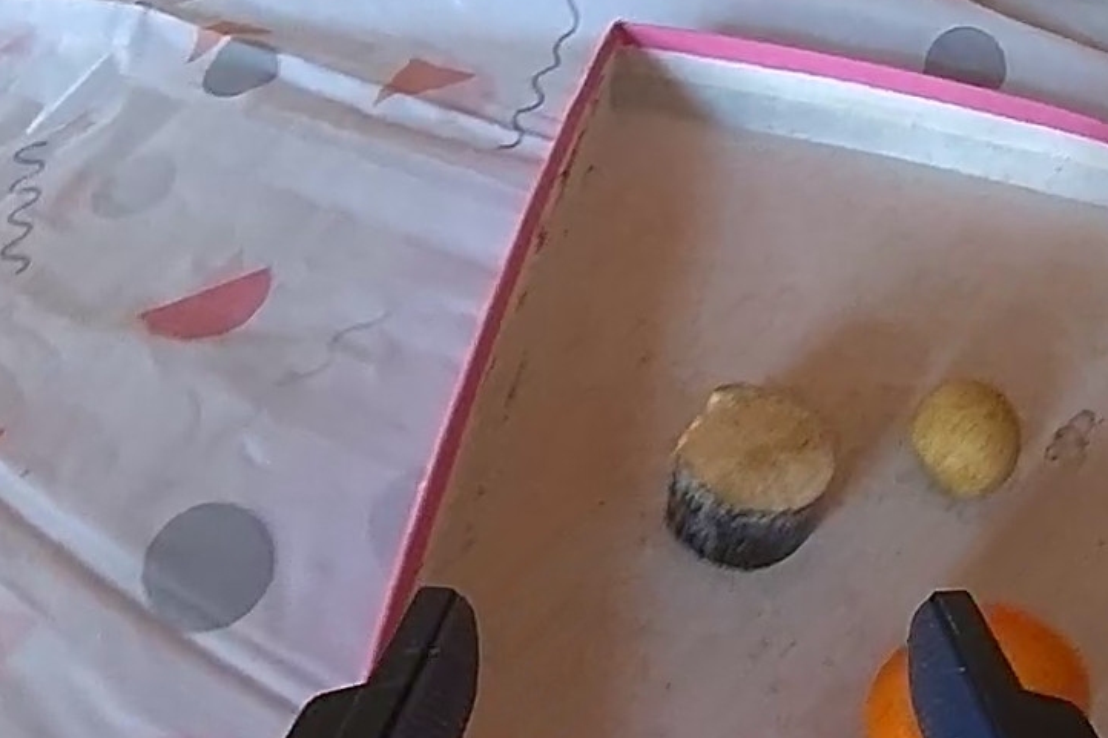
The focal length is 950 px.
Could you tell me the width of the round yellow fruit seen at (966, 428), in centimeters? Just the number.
2.6

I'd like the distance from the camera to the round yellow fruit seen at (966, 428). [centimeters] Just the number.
19.9

